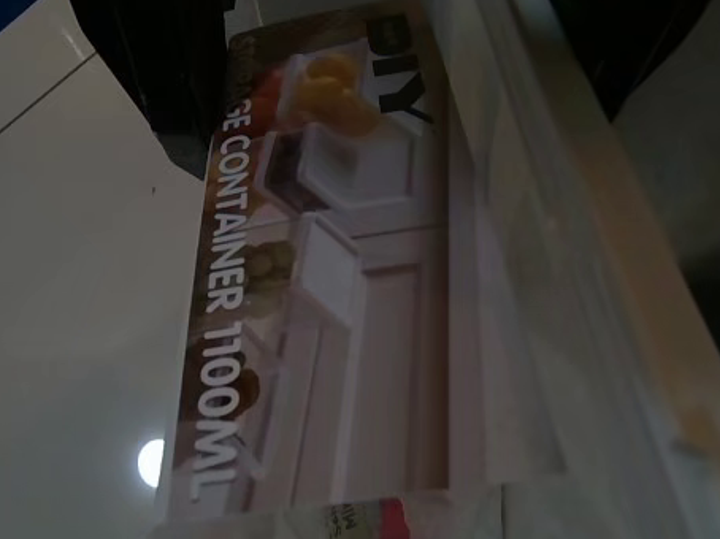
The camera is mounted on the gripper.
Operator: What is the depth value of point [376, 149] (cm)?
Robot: 9.1
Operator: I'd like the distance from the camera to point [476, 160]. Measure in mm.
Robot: 91
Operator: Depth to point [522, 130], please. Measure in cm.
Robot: 7.6
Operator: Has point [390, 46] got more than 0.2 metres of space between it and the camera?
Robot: no
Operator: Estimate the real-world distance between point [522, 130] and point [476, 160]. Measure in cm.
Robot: 1.6
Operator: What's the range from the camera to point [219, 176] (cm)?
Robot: 8.8
